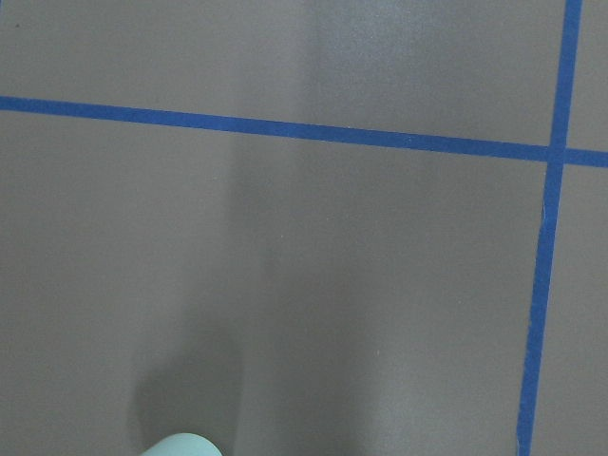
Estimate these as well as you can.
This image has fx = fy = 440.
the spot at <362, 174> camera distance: 0.292 m
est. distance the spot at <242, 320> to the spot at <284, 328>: 0.029 m
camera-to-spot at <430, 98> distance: 0.288 m
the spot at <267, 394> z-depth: 0.296 m
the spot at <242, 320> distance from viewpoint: 0.298 m
